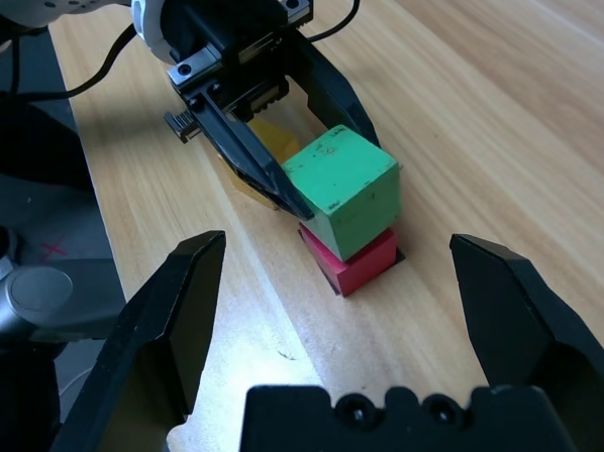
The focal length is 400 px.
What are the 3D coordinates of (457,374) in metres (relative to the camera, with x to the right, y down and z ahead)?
(0.081, 0.078, 0.205)

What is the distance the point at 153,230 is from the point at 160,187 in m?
0.04

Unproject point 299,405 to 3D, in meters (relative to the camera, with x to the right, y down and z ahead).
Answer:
(0.000, 0.028, 0.062)

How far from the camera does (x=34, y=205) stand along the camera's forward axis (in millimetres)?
1200

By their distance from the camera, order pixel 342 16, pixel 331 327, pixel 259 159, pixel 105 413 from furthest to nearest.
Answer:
pixel 342 16
pixel 331 327
pixel 259 159
pixel 105 413

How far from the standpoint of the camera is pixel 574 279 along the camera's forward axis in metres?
0.22

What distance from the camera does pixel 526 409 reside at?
6.0 cm

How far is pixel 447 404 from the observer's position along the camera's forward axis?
0.199ft

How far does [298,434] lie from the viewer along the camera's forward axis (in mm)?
57

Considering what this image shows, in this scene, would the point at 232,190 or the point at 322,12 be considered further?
the point at 322,12

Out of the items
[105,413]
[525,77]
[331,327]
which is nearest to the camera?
[105,413]

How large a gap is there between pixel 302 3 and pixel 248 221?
0.14 metres

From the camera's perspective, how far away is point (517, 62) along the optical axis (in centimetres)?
30.5

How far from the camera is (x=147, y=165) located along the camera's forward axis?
325mm

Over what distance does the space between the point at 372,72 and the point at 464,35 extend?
0.08m

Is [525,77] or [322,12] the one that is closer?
[525,77]

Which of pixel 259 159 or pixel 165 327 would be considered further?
pixel 259 159

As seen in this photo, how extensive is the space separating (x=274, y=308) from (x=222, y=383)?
53mm

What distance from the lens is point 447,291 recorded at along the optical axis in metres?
0.23

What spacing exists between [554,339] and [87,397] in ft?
0.29

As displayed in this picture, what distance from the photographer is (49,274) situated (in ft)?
1.29

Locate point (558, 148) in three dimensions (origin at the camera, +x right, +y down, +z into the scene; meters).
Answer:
(0.171, -0.052, 0.263)

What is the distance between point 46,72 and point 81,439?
5.811 feet
